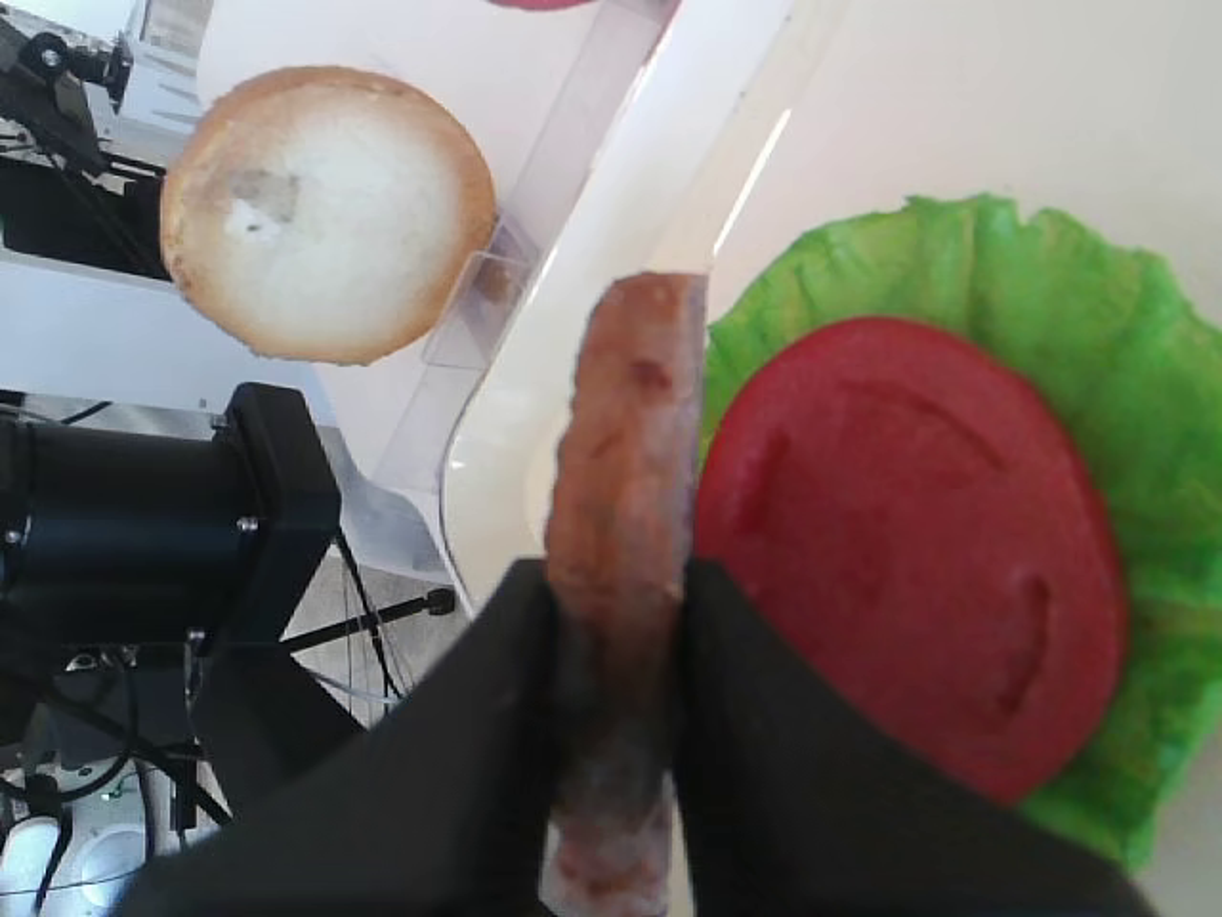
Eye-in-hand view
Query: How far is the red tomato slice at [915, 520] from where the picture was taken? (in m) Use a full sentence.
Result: By my estimate, the red tomato slice at [915, 520] is 0.152 metres from the camera.
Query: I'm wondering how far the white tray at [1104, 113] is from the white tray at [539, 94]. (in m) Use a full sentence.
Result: Going straight from the white tray at [539, 94] to the white tray at [1104, 113] covers 0.192 metres.
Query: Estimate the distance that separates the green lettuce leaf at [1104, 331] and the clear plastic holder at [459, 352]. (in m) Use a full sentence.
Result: From the green lettuce leaf at [1104, 331] to the clear plastic holder at [459, 352] it is 0.209 metres.
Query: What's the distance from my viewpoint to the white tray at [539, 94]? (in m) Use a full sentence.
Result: The z-distance from the camera to the white tray at [539, 94] is 0.313 metres.
